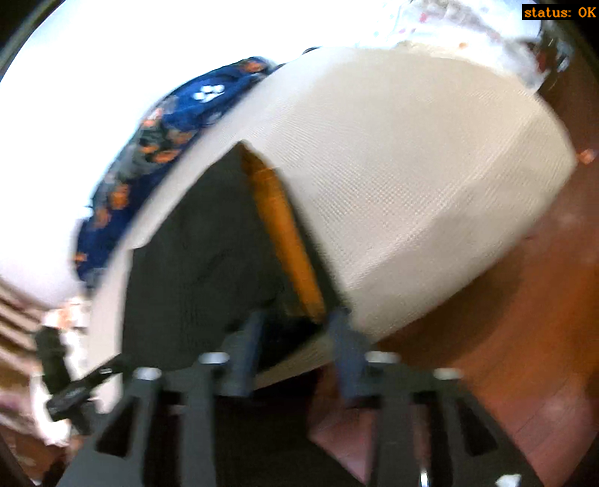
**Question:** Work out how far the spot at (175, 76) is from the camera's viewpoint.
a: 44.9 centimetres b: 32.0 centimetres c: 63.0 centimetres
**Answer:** a: 44.9 centimetres

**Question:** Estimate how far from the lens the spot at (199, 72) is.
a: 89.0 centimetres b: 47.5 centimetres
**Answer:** b: 47.5 centimetres

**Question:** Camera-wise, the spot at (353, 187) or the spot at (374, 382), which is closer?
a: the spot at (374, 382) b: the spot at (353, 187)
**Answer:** a: the spot at (374, 382)

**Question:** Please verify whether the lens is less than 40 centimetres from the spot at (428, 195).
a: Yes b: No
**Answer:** a: Yes

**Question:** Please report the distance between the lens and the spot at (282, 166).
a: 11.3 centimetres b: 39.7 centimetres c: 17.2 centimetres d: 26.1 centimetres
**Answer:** d: 26.1 centimetres

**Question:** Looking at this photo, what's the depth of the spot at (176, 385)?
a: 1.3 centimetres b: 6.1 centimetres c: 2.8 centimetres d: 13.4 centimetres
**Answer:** b: 6.1 centimetres

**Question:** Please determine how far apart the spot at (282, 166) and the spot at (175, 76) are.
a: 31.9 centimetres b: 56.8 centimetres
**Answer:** b: 56.8 centimetres

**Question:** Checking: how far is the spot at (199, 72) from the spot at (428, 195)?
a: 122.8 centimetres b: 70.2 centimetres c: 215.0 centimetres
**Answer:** b: 70.2 centimetres

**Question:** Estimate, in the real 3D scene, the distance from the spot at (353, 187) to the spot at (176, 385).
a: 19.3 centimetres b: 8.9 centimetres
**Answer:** a: 19.3 centimetres

